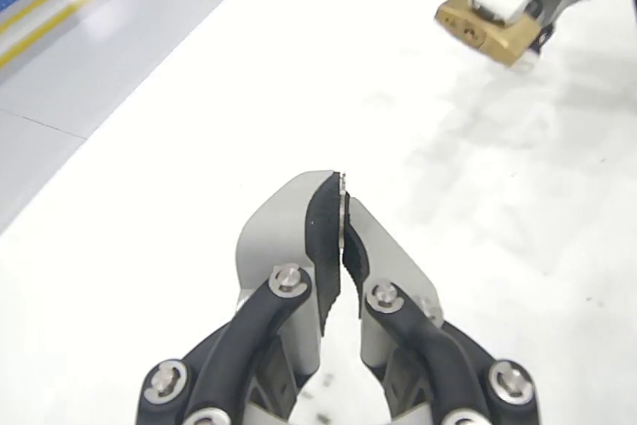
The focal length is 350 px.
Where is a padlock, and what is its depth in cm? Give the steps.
Location: (489, 26)
Opposite edges: (443, 1), (528, 47)
Span in the image = √((528 - 443)² + (47 - 1)²) = 97 px
Physical span ≈ 4.6 cm
Distance from the camera = focal length × physical span / span in the image = 350 × 4.6 / 97 = 16.6 cm
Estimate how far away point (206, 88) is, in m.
0.426
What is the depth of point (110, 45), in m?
1.555
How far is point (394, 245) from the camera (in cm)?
10.8
